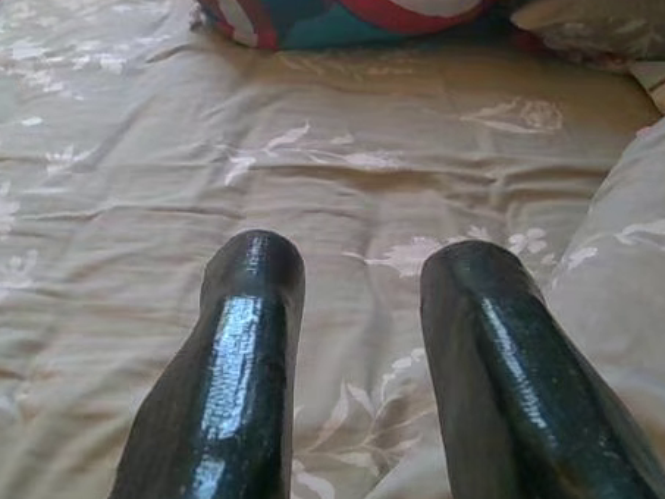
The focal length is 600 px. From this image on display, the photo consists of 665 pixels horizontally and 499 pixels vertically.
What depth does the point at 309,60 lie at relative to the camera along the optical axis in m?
0.823

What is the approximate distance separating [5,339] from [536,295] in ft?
1.560

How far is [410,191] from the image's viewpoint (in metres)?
0.655

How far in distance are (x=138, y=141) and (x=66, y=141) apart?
78 mm

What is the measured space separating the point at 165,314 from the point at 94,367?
70 millimetres

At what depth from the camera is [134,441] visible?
0.214 ft

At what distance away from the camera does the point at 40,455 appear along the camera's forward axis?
15.56 inches

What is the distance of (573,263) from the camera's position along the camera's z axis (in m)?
0.485

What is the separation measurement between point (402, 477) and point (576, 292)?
19.1cm

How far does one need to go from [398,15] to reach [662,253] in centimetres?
49.7

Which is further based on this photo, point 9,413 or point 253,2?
point 253,2

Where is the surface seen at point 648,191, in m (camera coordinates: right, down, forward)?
(0.283, -0.052, 0.536)

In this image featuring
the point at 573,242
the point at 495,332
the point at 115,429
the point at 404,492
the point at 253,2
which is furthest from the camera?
the point at 253,2

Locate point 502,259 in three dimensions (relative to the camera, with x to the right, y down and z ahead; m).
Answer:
(0.026, 0.001, 0.090)

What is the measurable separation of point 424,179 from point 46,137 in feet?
1.402

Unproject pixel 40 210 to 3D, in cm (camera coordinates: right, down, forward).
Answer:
(-28.4, -3.8, 57.0)

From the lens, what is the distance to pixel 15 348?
1.488 ft

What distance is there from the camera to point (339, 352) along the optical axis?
18.97 inches

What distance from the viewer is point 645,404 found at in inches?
13.25

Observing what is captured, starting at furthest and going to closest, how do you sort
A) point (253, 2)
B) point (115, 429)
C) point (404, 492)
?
point (253, 2), point (115, 429), point (404, 492)

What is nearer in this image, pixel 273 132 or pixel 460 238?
pixel 460 238

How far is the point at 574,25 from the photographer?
79.8cm
